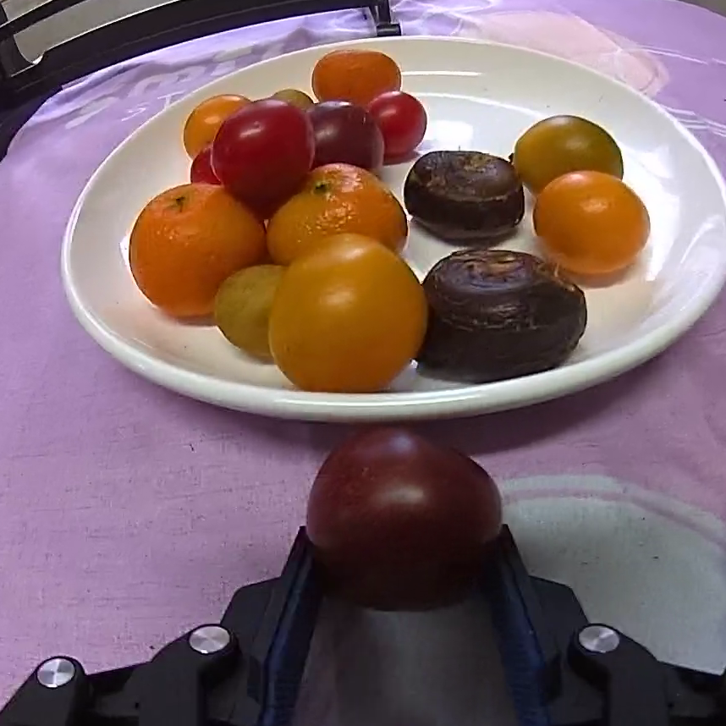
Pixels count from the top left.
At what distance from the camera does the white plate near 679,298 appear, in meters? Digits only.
0.127
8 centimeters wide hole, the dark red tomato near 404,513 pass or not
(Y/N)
Y
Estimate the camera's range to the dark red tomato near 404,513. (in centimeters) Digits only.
9.5
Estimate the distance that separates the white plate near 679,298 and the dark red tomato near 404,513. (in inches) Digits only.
3.8
